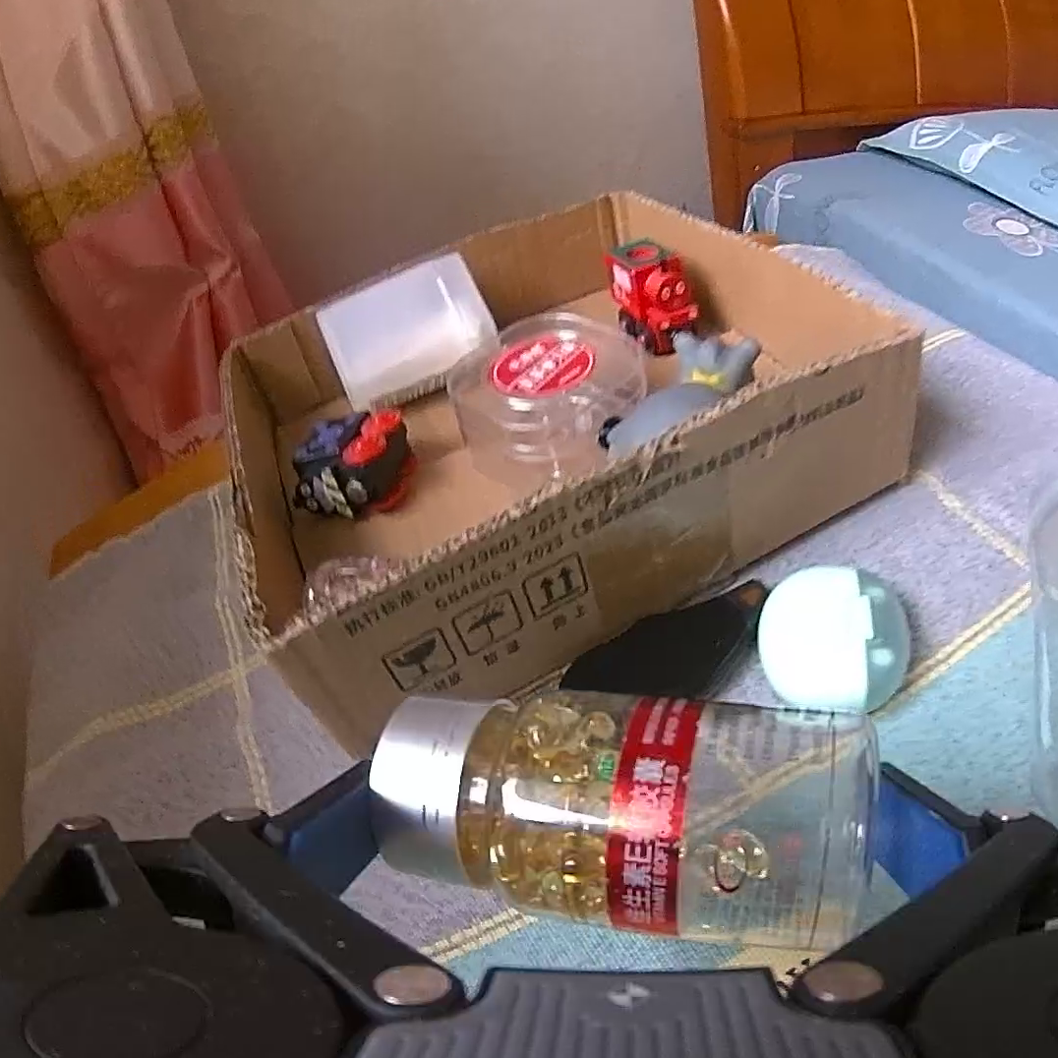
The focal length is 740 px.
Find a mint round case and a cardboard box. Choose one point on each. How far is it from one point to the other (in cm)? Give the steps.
Mint round case: pixel (822, 633), depth ≈ 23.3 cm
Cardboard box: pixel (636, 524), depth ≈ 23.1 cm
Offset in the image plane ≈ 7.0 cm
Depth offset = 23.3 - 23.1 = 0.2 cm
Total distance = sqrt(offset in the image plane^2 + depth offset^2) = sqrt(7.0^2 + 0.2^2) = 7.0 cm
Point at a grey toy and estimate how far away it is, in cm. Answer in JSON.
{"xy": [686, 388], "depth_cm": 27.4}
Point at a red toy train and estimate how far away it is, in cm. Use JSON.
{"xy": [652, 293], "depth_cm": 33.8}
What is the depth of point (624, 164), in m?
1.036
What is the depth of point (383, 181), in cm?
88.9
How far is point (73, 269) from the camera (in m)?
0.503
